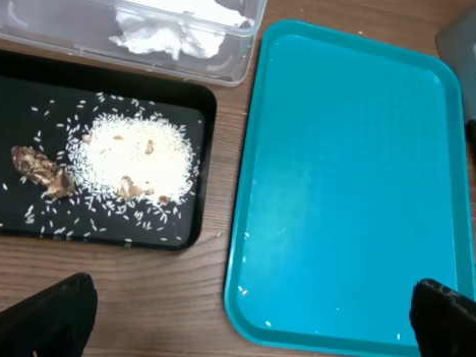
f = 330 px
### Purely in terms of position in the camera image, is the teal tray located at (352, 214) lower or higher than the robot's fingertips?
In the camera image, the teal tray located at (352, 214) appears higher than the robot's fingertips.

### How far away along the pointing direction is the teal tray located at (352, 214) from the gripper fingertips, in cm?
27.2 centimeters along the approach axis.

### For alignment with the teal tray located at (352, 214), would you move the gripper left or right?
Right, judging by the image.

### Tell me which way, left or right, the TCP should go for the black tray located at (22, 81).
I'm going with left.

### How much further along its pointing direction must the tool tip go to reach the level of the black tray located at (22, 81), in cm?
Roughly 30.3 centimeters ahead of the tips.

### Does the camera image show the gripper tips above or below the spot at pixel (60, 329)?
In the camera image, the gripper tips are above the spot at pixel (60, 329).

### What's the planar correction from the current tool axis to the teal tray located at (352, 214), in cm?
Move 11.9 centimeters right and 14.9 centimeters down.

